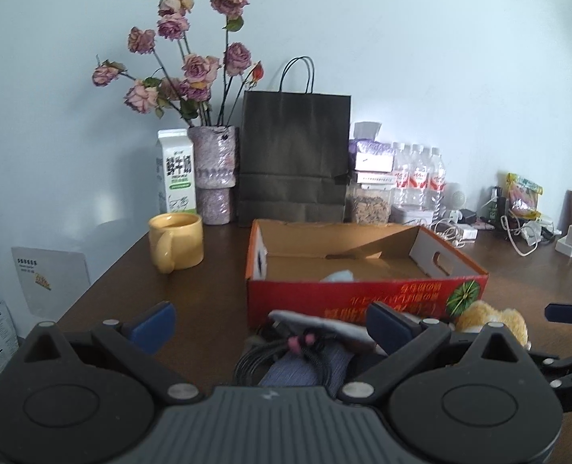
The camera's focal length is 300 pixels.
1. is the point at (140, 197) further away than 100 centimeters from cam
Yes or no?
No.
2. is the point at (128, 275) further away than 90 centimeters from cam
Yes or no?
No.
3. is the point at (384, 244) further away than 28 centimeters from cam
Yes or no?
Yes.
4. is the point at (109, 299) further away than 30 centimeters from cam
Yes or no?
Yes.
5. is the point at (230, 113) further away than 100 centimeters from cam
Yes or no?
No.
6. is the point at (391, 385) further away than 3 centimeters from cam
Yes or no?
Yes.
